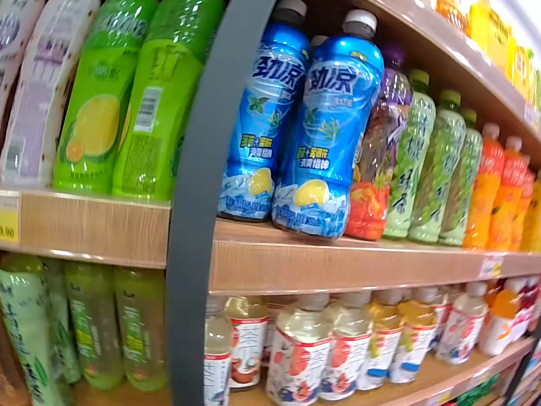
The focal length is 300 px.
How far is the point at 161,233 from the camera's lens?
0.193m

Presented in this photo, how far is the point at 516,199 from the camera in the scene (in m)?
0.387

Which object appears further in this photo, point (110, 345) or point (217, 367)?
point (110, 345)

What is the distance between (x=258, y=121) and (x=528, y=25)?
5.297ft

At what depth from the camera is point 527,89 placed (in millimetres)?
352

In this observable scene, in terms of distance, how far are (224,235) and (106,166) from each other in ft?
0.372

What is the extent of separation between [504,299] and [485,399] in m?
0.393

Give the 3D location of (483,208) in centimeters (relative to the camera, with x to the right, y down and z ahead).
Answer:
(32.9, 0.1, 38.3)

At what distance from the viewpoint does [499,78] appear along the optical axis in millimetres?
282

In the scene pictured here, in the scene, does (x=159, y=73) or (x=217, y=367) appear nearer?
(x=159, y=73)

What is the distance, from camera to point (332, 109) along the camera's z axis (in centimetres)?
22.6

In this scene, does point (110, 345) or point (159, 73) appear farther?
point (110, 345)

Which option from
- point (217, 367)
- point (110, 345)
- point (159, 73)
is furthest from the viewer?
point (110, 345)

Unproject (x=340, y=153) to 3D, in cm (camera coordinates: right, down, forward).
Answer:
(5.4, -4.0, 23.0)

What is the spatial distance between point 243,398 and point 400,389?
0.262m

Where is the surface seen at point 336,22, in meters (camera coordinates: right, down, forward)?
(0.054, -0.182, 0.256)

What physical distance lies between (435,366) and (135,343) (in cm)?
54.1

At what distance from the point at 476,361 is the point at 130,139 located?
0.697 m

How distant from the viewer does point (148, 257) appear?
7.53 inches

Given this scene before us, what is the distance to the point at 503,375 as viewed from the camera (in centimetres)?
61.7

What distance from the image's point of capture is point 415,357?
38.1 cm

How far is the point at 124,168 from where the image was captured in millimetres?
201

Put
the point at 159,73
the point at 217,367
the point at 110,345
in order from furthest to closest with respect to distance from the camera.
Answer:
the point at 110,345
the point at 217,367
the point at 159,73
